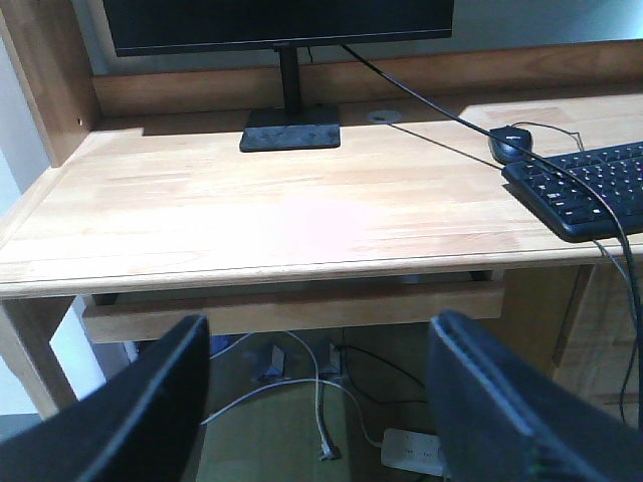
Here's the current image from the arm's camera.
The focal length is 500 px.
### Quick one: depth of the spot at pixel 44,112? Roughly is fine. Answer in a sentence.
The spot at pixel 44,112 is at a depth of 79 centimeters.

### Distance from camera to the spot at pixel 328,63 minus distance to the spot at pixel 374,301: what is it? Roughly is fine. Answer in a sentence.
The extra depth of the spot at pixel 328,63 over the spot at pixel 374,301 is 35 centimeters.

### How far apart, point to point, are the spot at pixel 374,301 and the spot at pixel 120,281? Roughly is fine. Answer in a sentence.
A string stretched from the spot at pixel 374,301 to the spot at pixel 120,281 would measure 30 centimeters.

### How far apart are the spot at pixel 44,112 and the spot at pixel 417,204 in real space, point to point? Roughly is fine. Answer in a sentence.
The Euclidean distance from the spot at pixel 44,112 to the spot at pixel 417,204 measures 60 centimeters.

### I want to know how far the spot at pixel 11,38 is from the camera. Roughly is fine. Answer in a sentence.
The z-distance from the camera to the spot at pixel 11,38 is 71 centimeters.

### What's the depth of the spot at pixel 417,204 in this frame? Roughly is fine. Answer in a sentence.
In camera coordinates, the spot at pixel 417,204 has a depth of 68 centimeters.

